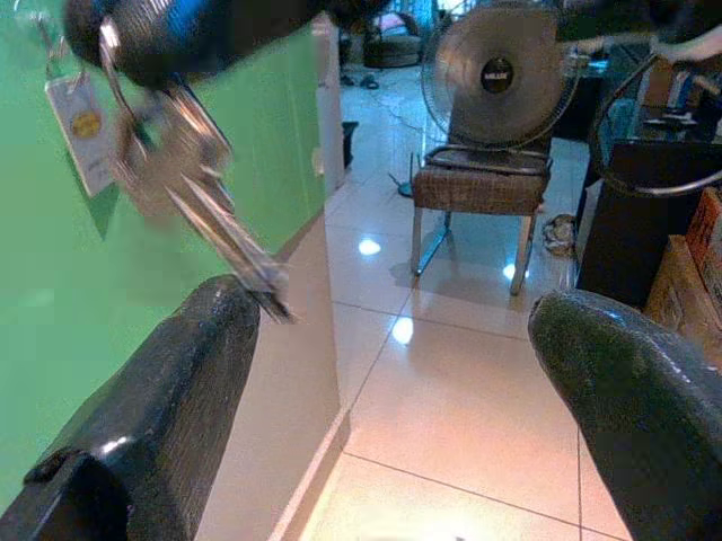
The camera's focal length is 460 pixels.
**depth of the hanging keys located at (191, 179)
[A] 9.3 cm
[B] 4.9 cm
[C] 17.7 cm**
A

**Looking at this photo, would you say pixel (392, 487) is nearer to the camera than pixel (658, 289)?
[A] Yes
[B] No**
A

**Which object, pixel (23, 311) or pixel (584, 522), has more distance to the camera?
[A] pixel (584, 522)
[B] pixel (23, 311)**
A

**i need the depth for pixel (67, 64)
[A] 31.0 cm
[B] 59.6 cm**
A

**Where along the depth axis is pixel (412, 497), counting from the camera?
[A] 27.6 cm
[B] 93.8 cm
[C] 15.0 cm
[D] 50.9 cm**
B

